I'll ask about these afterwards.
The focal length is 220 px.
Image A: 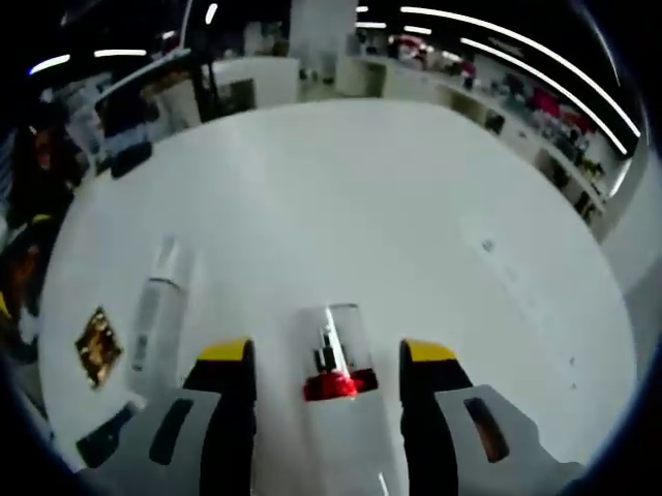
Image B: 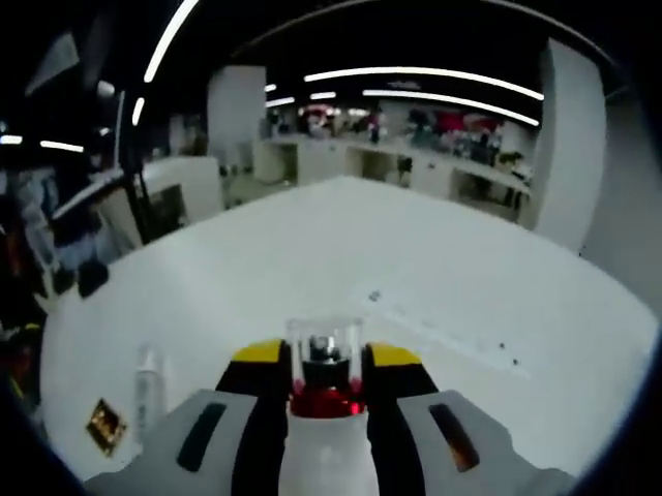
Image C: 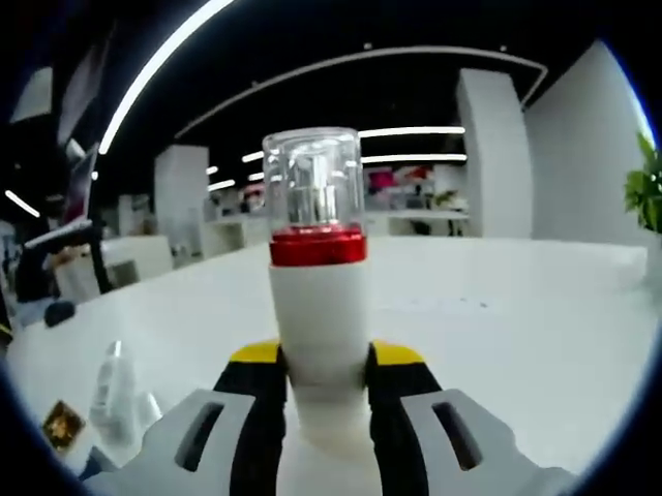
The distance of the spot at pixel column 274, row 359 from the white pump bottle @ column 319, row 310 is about 3.2cm.
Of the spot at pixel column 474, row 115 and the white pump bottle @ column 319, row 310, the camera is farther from the spot at pixel column 474, row 115.
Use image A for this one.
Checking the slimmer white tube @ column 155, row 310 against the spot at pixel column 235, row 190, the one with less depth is the slimmer white tube @ column 155, row 310.
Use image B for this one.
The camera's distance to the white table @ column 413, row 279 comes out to 33.5cm.
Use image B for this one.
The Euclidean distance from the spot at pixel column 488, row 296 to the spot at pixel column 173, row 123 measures 524.6cm.
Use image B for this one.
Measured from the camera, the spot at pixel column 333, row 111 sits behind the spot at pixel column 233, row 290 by 399.2cm.
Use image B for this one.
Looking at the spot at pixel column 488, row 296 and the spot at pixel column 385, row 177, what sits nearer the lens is the spot at pixel column 488, row 296.
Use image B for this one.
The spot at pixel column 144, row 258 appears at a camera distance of 36.6cm.
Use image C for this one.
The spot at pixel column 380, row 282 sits 37.9cm from the camera.
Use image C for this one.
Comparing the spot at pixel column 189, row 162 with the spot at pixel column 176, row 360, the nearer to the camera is the spot at pixel column 176, row 360.
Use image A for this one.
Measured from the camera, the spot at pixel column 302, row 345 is 13.4cm away.
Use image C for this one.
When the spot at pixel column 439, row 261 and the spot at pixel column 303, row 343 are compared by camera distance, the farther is the spot at pixel column 439, row 261.
